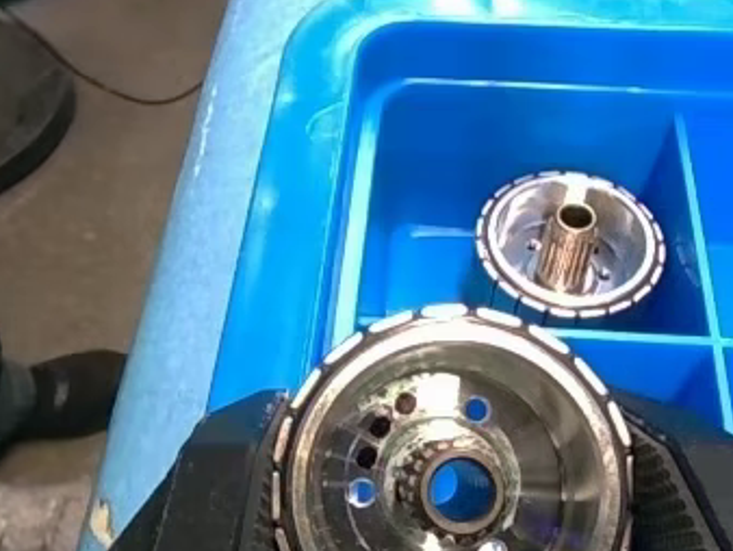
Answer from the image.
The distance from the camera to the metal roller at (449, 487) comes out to 3.5 in.
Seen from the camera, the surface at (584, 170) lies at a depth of 7.2 in.
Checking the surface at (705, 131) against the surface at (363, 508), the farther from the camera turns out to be the surface at (705, 131).
